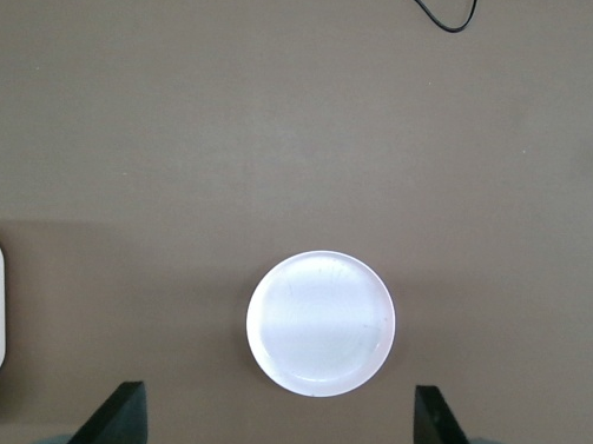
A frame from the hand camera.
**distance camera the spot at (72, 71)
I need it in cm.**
57.7cm

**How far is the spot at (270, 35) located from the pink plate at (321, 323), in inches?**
14.5in

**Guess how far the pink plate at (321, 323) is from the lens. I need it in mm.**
581mm

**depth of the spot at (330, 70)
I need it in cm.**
57.8cm

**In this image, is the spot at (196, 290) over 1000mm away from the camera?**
no

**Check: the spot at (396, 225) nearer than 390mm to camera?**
no

